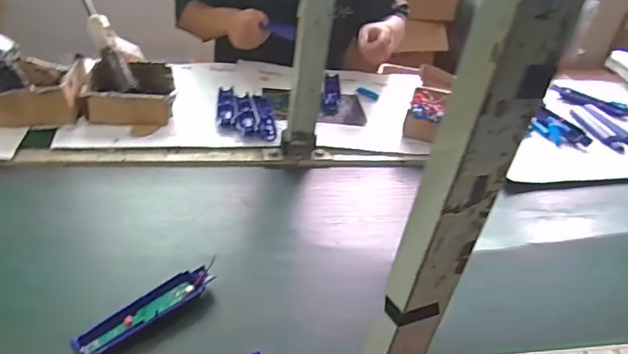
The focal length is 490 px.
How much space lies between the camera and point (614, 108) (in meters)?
1.299

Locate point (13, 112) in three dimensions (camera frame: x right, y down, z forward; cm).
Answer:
(-49.7, -10.7, 77.9)

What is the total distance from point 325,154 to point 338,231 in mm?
210

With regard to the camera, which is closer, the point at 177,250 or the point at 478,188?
the point at 478,188

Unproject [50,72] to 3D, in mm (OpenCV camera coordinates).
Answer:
(-528, -210, 952)

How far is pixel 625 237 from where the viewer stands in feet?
2.323

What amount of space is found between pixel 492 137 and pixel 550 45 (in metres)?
0.062

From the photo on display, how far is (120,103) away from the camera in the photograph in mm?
846

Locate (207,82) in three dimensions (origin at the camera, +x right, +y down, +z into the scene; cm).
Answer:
(-23.1, -20.5, 105.6)

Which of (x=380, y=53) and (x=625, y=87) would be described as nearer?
(x=380, y=53)

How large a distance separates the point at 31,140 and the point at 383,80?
773mm

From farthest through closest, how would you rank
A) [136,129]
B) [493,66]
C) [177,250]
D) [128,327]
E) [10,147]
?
1. [136,129]
2. [10,147]
3. [177,250]
4. [128,327]
5. [493,66]

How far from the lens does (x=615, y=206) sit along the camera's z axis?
0.869 meters

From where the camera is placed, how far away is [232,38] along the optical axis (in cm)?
113.2

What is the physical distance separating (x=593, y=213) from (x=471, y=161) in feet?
2.085

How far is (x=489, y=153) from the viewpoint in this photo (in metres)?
0.332

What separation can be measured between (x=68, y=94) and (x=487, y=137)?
0.734 meters

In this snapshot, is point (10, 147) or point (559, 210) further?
point (559, 210)

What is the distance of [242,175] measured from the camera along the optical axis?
776 mm

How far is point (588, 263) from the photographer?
713mm

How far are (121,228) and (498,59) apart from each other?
0.542 meters

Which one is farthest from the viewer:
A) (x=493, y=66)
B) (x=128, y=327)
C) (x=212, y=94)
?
(x=212, y=94)

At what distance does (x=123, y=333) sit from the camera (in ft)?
1.644
